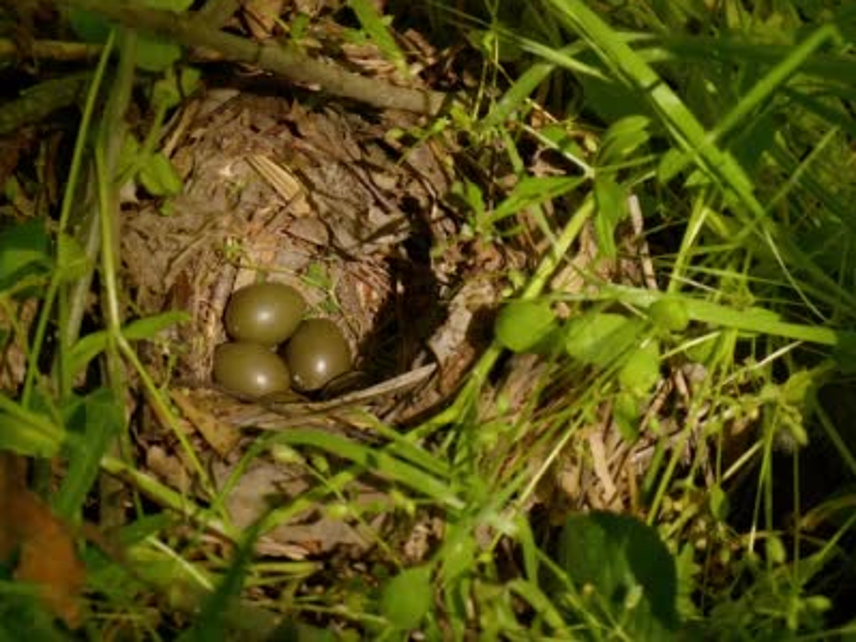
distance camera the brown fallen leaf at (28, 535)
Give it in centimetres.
55.5 centimetres.
